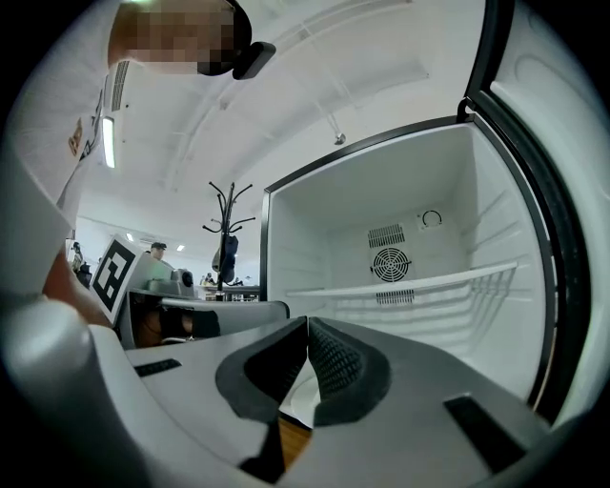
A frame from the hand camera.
- Depth ordering question: the point at (259, 115) in front of the point at (408, 159) relative to the camera?
A: Yes
B: No
- B
- Depth ordering question: the point at (200, 235) in front of the point at (257, 193) relative to the camera?
A: No
B: Yes
- A
- Depth ordering question: the point at (381, 298) in front of the point at (280, 136) relative to the camera?
A: Yes
B: No
- A
- Camera distance of the point at (399, 287)?
A: 0.12 m
B: 0.08 m
C: 0.18 m
D: 0.06 m
- C
- Tell me how far it is between the point at (200, 235) and the point at (280, 136).
A: 3.25 m
B: 5.58 m
- B
